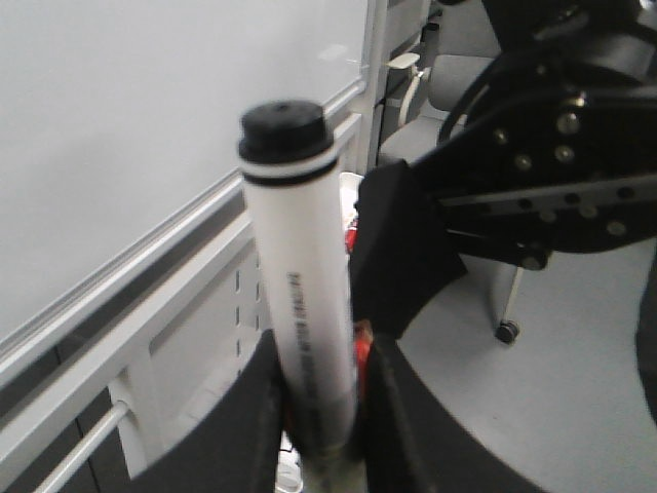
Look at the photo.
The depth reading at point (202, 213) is 35.1cm.
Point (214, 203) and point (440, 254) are 21.2cm apart.
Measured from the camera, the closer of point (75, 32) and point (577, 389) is point (75, 32).
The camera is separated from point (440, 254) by 19.2cm.
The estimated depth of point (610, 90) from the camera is 15.4cm.
